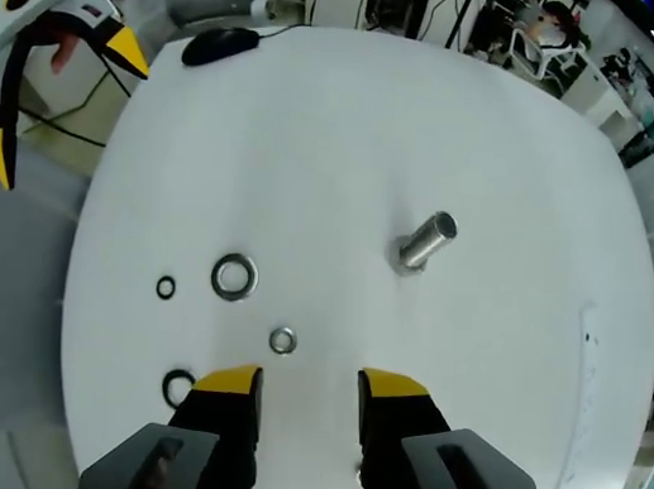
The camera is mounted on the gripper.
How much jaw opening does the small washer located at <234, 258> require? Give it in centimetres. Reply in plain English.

Measured across, the small washer located at <234, 258> comes to 3.4 centimetres.

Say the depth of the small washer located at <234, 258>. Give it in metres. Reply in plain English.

The depth of the small washer located at <234, 258> is 0.193 metres.

